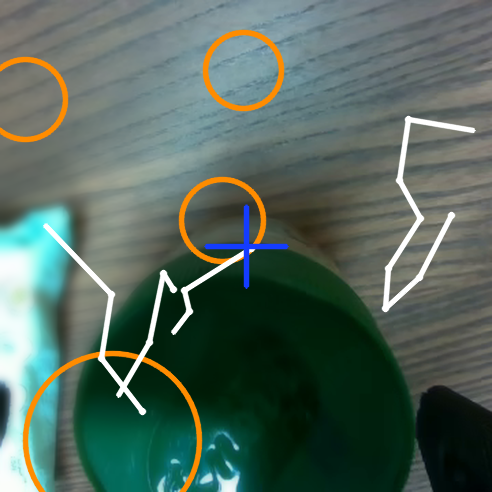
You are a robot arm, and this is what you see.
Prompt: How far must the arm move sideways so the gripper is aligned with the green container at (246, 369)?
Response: 0.2 inches to the right

